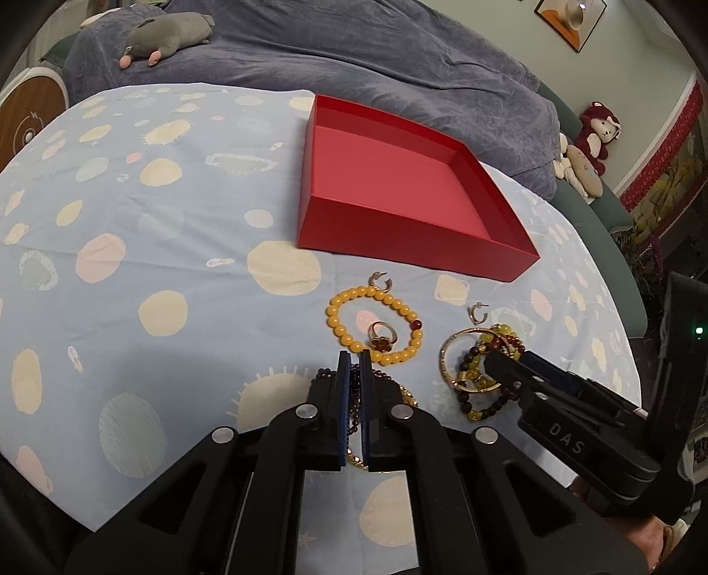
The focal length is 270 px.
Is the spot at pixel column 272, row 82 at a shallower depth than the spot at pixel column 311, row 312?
No
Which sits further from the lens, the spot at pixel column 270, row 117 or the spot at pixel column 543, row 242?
The spot at pixel column 543, row 242
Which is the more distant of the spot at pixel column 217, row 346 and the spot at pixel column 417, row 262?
The spot at pixel column 417, row 262
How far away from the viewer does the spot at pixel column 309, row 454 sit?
About 6.6 cm
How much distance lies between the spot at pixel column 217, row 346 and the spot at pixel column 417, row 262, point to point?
About 17.0 cm
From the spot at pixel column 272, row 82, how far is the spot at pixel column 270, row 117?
About 53.4 cm
